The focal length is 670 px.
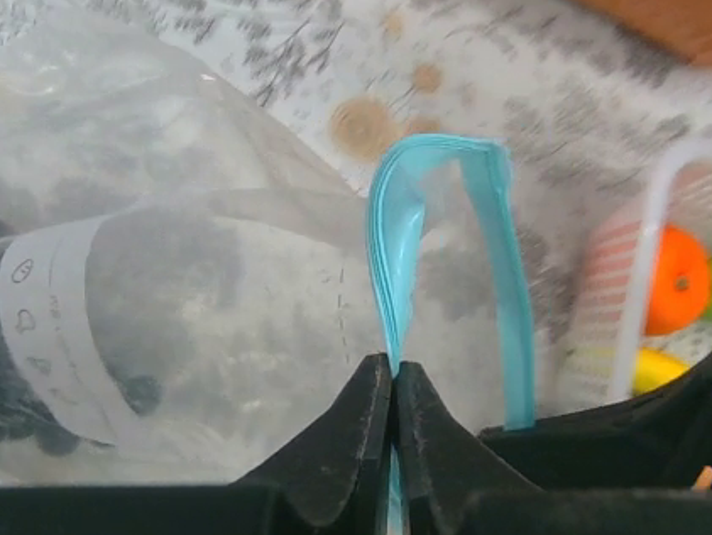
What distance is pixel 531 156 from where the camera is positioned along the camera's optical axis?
434 millimetres

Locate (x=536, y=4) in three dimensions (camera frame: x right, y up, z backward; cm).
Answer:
(12.1, 17.5, -44.0)

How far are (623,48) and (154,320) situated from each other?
361 millimetres

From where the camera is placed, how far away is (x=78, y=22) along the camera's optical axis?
357 millimetres

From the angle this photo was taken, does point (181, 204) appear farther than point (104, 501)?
Yes

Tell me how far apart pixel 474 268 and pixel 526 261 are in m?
0.04

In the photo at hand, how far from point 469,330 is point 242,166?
0.553 feet

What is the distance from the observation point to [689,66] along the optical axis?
47.4 cm

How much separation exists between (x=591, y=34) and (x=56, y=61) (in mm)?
335

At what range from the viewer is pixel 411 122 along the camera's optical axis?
0.41m

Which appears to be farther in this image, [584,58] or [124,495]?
[584,58]

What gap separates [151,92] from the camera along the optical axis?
14.45 inches

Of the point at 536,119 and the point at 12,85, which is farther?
the point at 536,119

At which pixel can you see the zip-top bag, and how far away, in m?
(159,205), 0.366 m

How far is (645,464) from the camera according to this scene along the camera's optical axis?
8.91 inches

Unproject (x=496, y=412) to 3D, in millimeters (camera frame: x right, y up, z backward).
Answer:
(89, -92, -412)

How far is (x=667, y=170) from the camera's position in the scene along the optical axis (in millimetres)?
335

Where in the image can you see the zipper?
(509,273)

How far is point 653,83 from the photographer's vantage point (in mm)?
466
